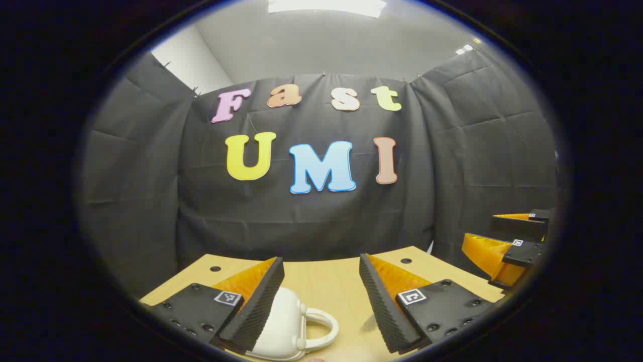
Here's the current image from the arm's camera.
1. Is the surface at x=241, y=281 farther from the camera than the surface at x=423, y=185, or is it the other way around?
the surface at x=423, y=185
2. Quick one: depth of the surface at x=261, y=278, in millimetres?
approx. 91 millimeters
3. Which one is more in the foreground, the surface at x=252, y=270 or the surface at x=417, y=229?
the surface at x=252, y=270
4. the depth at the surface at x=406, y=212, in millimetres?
approx. 748 millimeters
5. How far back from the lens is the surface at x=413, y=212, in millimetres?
approx. 743 millimeters
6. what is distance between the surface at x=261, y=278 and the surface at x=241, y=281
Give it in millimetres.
approx. 15 millimeters
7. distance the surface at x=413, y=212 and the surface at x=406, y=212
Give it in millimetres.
approx. 44 millimeters
